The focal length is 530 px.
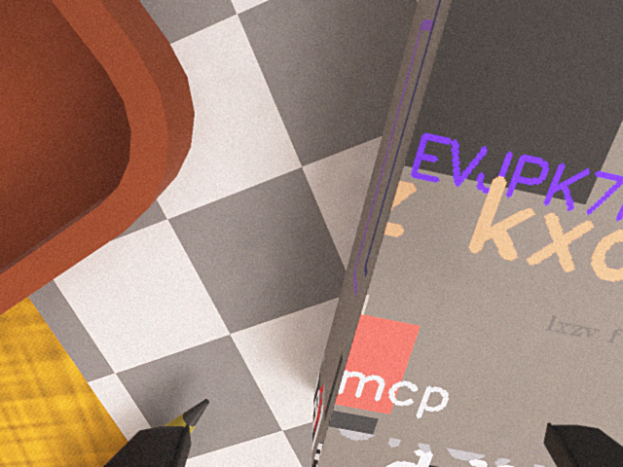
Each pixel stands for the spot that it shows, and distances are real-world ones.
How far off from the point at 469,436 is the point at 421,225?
0.187 feet

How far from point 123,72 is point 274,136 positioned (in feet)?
0.131

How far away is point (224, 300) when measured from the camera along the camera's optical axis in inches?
5.88

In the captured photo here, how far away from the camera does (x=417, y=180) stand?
0.339ft

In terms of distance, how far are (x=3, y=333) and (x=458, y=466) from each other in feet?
0.435

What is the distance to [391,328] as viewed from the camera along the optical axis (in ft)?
0.382

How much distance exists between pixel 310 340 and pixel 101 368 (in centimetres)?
6.4

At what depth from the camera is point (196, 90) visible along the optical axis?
5.01 inches

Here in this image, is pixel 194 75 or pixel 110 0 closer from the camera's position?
pixel 110 0

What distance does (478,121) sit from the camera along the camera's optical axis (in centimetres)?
9.9

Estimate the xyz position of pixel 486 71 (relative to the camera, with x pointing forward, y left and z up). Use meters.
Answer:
(0.095, -0.031, 0.029)

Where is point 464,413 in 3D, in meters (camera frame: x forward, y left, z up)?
(0.125, -0.036, -0.042)

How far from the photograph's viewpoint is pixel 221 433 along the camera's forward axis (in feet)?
0.552

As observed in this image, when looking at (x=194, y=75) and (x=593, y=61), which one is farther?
(x=194, y=75)

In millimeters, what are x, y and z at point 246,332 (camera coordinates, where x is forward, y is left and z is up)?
(153, 19, -29)

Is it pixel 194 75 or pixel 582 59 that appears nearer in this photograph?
pixel 582 59

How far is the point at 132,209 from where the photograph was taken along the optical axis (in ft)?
0.375

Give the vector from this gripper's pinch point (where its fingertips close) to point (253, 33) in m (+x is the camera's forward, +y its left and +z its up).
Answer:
(0.032, 0.023, 0.080)

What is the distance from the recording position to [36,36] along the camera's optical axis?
120 millimetres

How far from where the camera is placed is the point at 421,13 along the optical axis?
11.2 cm

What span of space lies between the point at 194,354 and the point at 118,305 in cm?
2.6

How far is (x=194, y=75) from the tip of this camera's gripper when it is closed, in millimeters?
88

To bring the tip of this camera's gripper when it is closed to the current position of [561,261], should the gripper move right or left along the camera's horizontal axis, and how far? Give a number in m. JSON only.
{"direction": "right", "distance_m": 0.042}

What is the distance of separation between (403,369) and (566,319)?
0.037m
